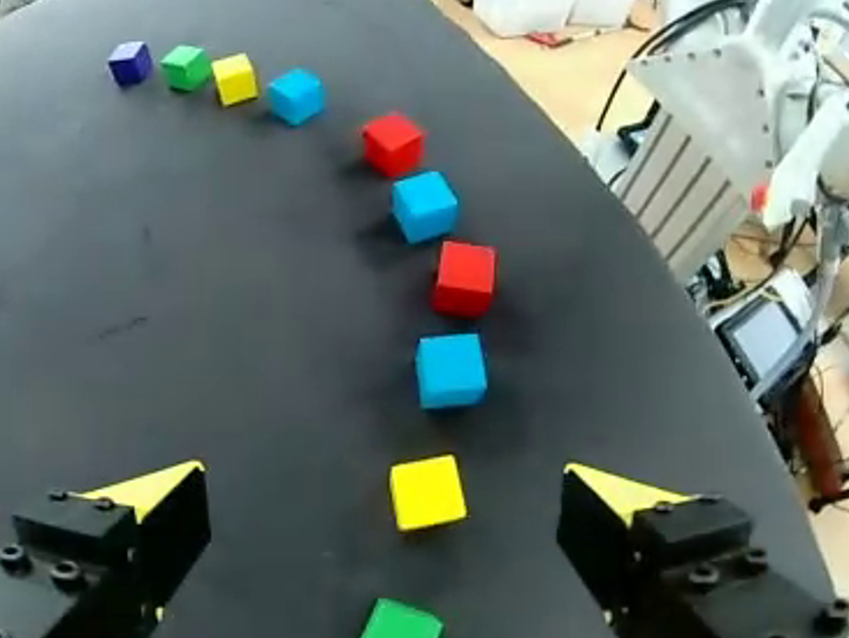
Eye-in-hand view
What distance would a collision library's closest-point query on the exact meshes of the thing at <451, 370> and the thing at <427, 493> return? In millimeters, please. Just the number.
31

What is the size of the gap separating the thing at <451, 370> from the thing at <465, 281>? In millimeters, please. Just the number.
25

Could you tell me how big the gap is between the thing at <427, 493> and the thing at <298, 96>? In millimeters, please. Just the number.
264

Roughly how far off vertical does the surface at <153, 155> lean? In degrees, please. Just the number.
90

